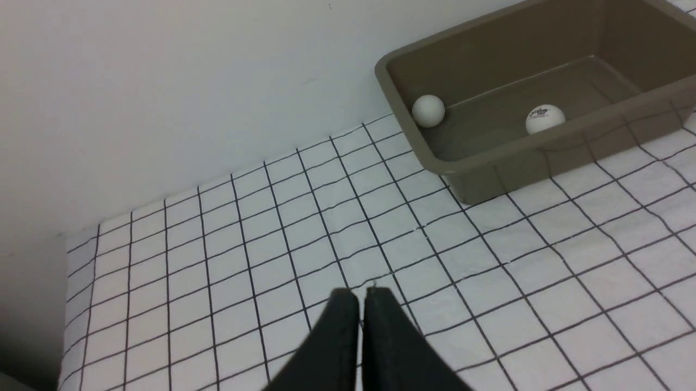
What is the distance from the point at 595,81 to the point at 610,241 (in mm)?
236

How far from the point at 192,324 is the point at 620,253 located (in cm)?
42.0

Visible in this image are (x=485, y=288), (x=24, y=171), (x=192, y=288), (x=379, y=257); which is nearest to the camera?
(x=485, y=288)

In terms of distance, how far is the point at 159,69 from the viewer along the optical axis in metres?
0.552

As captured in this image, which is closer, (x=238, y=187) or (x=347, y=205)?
(x=347, y=205)

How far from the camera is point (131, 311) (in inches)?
21.73

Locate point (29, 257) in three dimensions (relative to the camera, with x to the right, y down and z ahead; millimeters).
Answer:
(-450, 79, 692)

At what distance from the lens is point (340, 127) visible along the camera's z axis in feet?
2.171

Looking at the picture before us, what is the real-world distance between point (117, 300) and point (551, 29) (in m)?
0.604

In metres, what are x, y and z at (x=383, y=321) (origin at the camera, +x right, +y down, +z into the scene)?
(0.007, 0.024, 0.096)

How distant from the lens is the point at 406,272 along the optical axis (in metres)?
0.485

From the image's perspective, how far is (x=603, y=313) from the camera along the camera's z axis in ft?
1.334

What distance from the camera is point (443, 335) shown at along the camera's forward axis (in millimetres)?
432

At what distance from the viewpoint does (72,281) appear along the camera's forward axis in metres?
0.629

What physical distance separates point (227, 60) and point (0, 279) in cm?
47.7

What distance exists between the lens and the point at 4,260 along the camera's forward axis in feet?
2.250

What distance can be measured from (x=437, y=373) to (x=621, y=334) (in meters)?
0.380

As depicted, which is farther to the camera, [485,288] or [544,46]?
[544,46]

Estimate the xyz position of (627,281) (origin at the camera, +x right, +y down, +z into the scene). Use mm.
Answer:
(235, 67, 419)

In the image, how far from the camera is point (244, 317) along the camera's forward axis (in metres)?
0.504

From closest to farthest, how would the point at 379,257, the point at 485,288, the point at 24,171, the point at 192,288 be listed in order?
the point at 485,288, the point at 379,257, the point at 192,288, the point at 24,171

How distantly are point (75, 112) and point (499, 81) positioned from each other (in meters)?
0.509

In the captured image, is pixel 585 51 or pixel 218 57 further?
pixel 585 51
